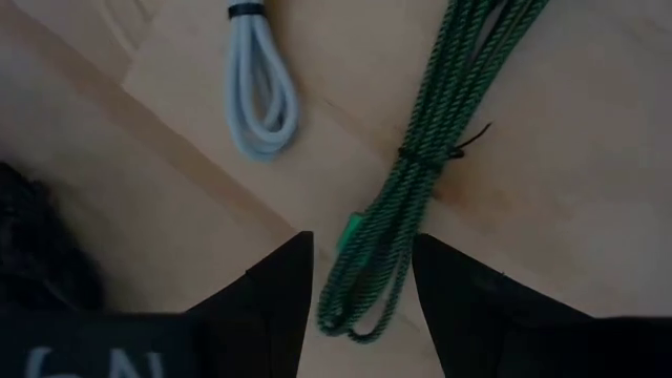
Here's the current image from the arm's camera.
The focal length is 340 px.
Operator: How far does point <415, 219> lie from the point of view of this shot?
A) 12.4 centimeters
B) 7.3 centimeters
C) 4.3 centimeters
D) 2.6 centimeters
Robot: A
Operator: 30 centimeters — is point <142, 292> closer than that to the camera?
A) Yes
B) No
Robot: A
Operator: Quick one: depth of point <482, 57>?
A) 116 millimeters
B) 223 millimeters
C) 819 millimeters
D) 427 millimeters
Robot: A
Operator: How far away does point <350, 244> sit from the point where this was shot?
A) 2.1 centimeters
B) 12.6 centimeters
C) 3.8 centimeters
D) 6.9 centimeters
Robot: B
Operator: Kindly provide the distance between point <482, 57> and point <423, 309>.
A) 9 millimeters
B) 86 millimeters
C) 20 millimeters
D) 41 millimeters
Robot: B
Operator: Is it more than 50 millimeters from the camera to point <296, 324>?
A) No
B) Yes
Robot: B
